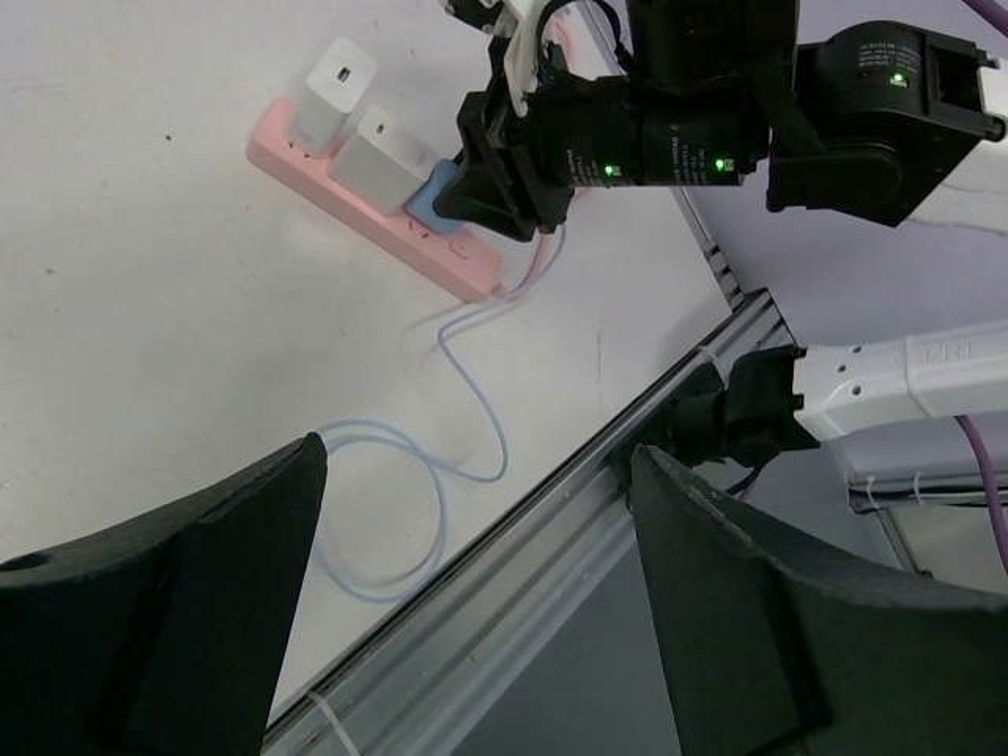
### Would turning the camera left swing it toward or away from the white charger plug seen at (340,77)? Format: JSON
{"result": "toward"}

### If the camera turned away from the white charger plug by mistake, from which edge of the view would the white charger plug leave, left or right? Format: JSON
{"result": "left"}

